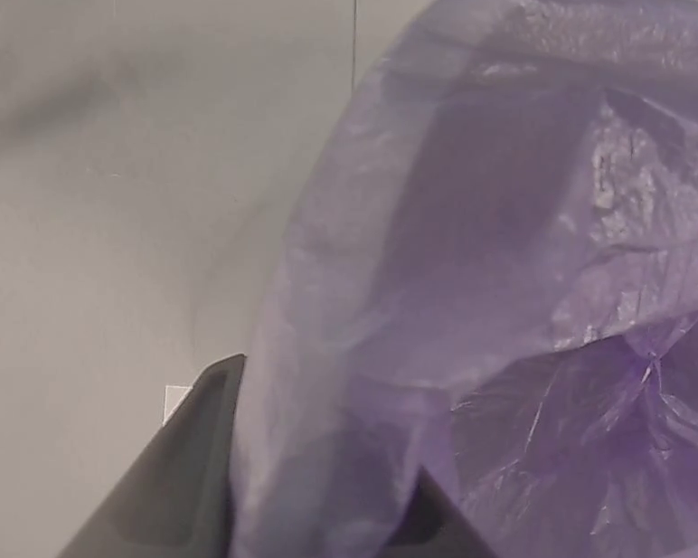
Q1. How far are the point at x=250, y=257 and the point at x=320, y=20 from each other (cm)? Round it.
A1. 19 centimetres

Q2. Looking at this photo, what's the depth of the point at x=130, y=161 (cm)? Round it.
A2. 27 centimetres

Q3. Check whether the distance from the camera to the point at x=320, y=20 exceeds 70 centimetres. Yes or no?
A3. No

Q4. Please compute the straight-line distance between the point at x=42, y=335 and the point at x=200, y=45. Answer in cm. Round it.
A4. 22 centimetres

